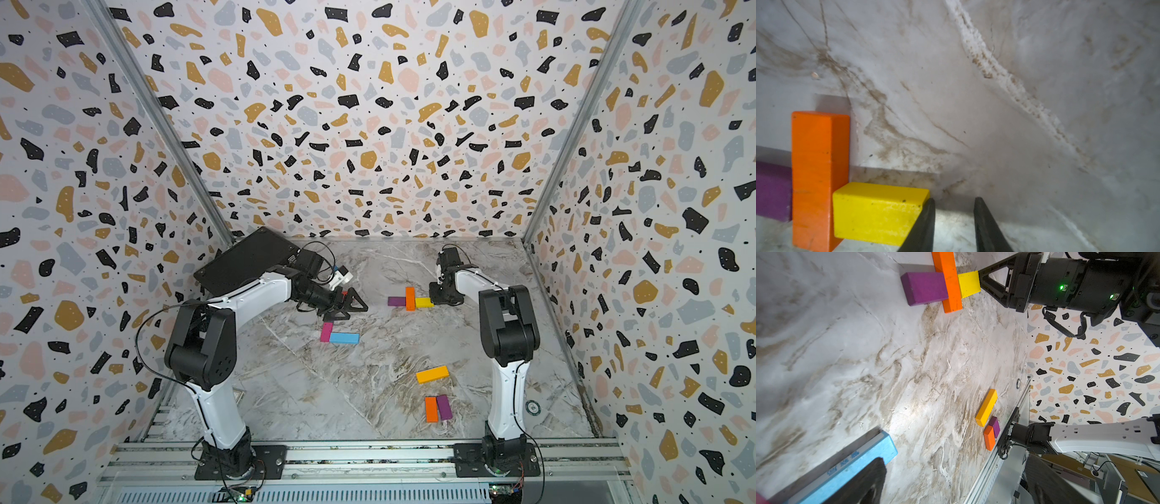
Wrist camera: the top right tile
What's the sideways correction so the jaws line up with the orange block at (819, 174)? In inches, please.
left 3.5 inches

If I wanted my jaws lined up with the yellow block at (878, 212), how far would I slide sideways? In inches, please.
left 1.9 inches

